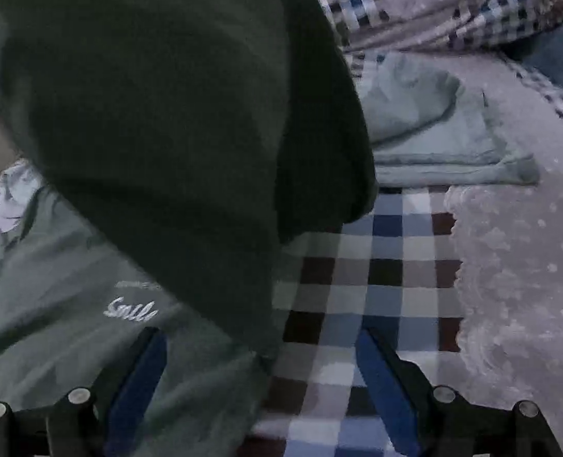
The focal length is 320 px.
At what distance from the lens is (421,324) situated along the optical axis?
0.596 ft

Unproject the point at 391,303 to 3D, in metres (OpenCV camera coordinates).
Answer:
(0.073, 0.049, 0.199)

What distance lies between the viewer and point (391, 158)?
0.292 meters

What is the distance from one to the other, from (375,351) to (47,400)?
0.227 m

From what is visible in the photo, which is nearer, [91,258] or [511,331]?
[511,331]

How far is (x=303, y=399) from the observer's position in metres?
0.156

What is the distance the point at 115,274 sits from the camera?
25.0 cm

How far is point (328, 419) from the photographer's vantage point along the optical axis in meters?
0.144

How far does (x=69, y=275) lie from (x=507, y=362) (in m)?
0.367

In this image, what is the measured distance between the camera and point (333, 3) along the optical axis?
52.6 centimetres

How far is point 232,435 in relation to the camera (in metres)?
0.135

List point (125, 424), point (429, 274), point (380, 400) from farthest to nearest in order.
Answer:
1. point (429, 274)
2. point (380, 400)
3. point (125, 424)

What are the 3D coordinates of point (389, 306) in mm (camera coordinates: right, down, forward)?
(71, 51, 197)

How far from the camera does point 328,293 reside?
0.709 ft

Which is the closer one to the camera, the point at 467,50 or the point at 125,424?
the point at 125,424

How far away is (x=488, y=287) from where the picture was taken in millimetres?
185

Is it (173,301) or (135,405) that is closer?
(135,405)

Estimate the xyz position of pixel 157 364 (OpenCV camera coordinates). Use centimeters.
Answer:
(-4.1, 4.5, 9.3)

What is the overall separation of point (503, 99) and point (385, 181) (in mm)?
315

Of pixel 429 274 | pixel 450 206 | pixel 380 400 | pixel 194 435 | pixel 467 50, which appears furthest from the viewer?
pixel 467 50

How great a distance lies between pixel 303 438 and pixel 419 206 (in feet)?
0.668

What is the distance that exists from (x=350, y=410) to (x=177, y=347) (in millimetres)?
107

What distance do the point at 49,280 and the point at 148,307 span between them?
0.149 m
